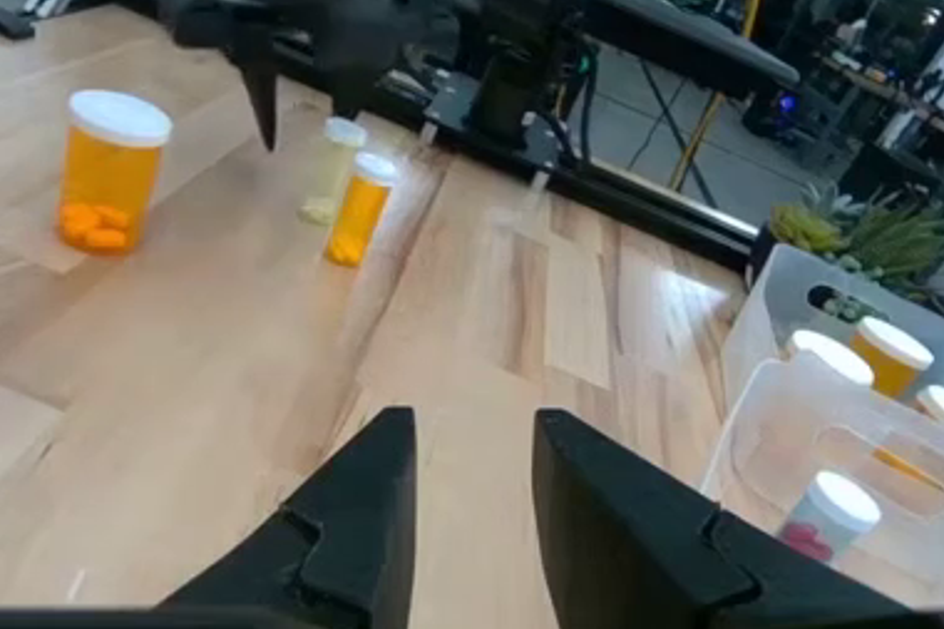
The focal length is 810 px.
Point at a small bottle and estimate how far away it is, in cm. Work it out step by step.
Location: (371, 182)
Edge pixels: (343, 264), (379, 158)
Size in pixels = sqrt((379 - 343)^2 + (264 - 158)^2) = 112 px
Actual size: about 6.6 cm
Distance from the camera = focal length * actual size / size in pixels = 810 * 6.6 / 112 = 47.7 cm
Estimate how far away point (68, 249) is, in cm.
38.7
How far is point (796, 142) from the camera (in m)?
4.255
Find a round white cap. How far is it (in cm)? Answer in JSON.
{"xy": [900, 346], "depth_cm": 42.0}
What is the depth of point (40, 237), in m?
0.389
